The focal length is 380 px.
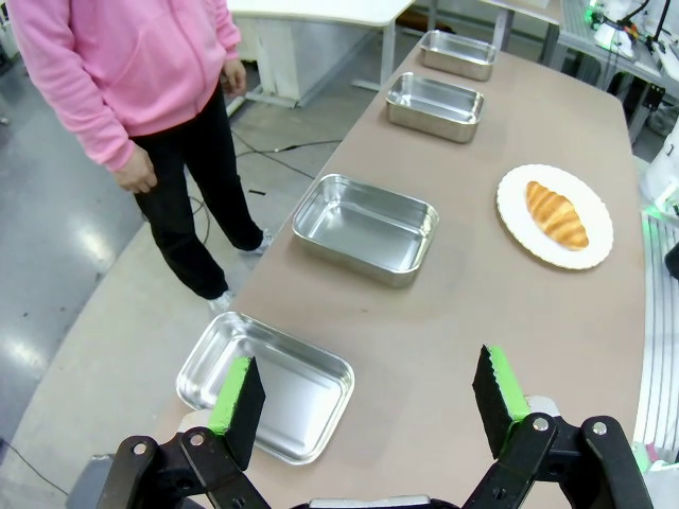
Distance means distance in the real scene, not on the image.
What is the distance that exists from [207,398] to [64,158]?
2613mm

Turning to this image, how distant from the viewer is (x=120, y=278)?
1.611 metres

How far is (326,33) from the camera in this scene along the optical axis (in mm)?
2110

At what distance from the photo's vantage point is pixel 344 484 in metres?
0.386

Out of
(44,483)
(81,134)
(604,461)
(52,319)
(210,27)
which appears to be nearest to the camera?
(604,461)

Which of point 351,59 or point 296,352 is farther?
point 351,59

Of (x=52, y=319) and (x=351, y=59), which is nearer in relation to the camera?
(x=52, y=319)

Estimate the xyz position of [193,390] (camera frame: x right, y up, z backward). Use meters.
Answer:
(-0.168, -0.151, -0.406)

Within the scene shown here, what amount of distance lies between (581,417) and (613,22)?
1520mm

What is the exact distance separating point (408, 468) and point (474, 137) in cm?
59.7

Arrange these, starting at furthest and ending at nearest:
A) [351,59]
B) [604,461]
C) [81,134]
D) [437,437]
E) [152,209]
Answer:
[351,59] > [152,209] > [81,134] > [437,437] > [604,461]

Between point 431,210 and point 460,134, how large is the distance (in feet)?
0.751

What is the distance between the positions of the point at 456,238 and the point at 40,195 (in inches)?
101.19

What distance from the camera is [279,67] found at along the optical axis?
2.050 metres

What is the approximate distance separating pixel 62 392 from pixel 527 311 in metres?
1.757

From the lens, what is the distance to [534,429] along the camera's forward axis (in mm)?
86

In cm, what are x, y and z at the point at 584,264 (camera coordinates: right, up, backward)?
(38.1, -0.7, -51.6)

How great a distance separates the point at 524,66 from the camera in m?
0.874

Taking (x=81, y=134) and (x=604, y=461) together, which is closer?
(x=604, y=461)

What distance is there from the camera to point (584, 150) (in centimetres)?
68.4

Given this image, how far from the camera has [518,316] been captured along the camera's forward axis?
49.2cm

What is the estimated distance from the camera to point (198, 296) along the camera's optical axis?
5.114 feet

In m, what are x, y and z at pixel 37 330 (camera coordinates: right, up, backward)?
(-1.480, -0.344, -1.454)
